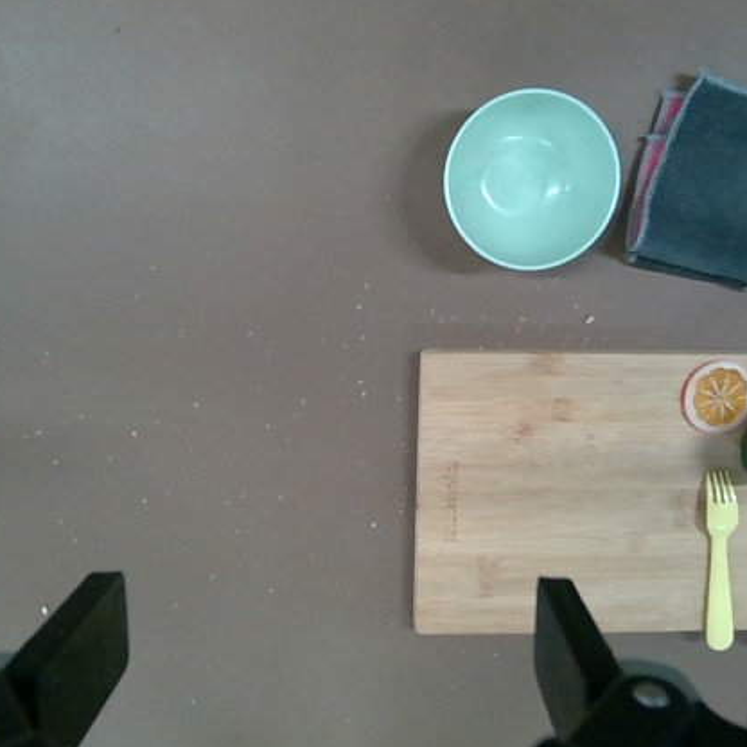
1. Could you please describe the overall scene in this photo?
A grey-brown surface scattered with small pale crumbs holds several kitchen items, including a mint green bowl, folded cloth and a wooden cutting board. A yellow fork and an orange slice rest on the board, with part of a dark green item at the edge of the photo. Two dark gripper fingers are visible along the bottom.
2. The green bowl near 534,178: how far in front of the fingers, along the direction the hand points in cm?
~35.6 centimetres
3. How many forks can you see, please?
There is one fork.
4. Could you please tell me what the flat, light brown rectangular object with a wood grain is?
A wooden cutting board.
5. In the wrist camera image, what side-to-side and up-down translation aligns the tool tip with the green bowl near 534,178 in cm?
right 12.3 centimetres; up 13.7 centimetres
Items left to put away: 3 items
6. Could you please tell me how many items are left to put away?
There are 3 items left to put away.
